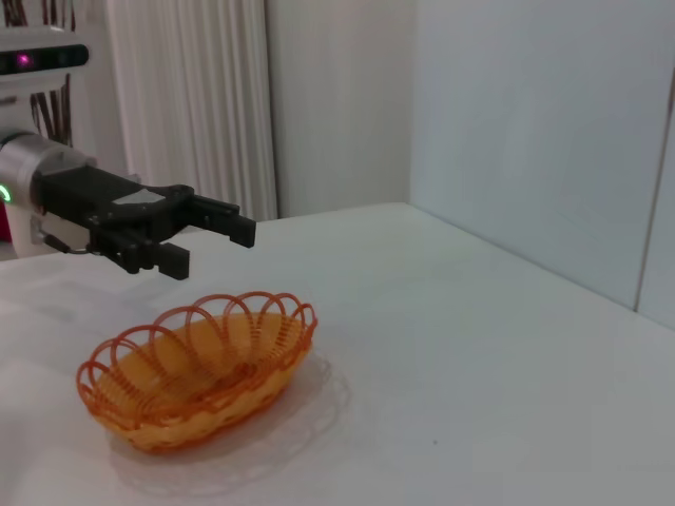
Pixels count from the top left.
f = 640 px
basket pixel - (195, 369)
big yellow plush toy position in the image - Big yellow plush toy not found.
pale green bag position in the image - Not visible.
